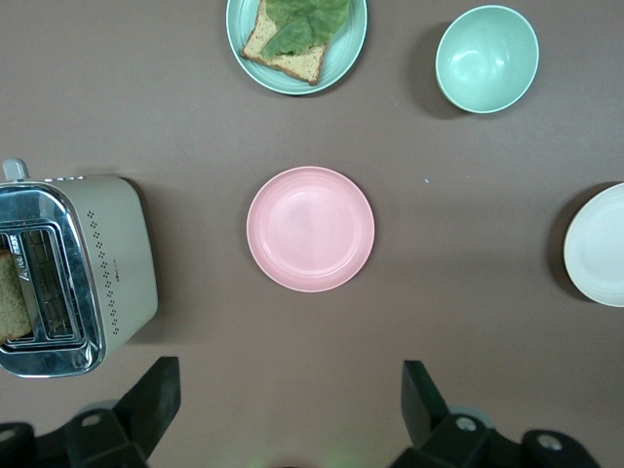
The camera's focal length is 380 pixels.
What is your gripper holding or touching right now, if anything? The gripper isn't holding or touching anything.
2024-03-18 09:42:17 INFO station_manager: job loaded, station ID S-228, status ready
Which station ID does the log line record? The log line records station ID S-228.
I need to know which of the spot at pixel (28, 319) and the spot at pixel (220, 296) is farther from the camera. spot at pixel (220, 296)
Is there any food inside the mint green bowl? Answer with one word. No
how about the pink plate located at (309, 228), is it farther than 120 centimeters from the camera
(yes/no) no
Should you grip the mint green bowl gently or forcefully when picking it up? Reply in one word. Gently
